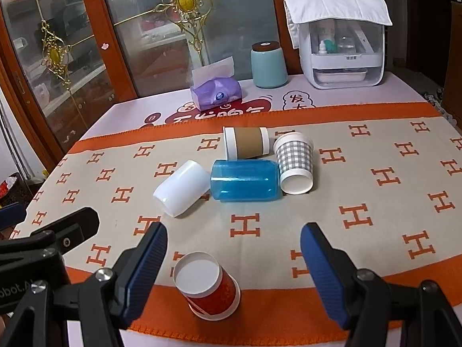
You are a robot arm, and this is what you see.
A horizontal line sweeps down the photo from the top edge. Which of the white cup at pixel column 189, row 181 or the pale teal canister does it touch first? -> The pale teal canister
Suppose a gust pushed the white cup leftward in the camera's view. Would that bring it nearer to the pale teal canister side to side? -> No
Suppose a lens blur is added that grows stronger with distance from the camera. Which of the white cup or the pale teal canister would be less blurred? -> The white cup
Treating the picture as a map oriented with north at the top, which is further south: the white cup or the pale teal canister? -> The white cup
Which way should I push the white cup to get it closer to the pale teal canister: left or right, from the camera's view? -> Right
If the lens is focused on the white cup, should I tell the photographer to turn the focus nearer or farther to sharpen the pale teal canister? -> Farther
